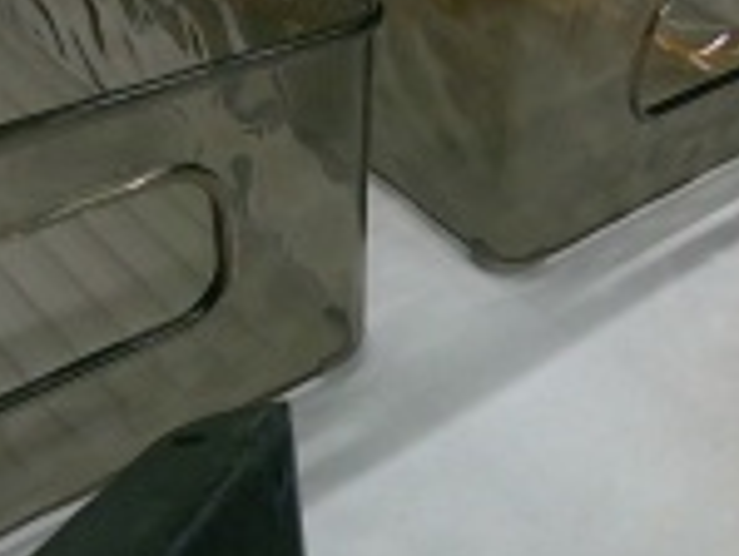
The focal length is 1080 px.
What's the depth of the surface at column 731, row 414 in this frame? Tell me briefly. Maybe 8.6 in.
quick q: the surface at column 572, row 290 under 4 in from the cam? nope
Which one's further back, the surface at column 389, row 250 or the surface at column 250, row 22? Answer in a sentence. It would be the surface at column 389, row 250.
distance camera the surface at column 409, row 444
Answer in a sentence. I'd estimate 8.3 in.
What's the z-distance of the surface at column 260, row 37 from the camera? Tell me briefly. 8.6 in, roughly.
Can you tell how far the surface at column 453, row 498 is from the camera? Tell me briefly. Maybe 7.9 in.
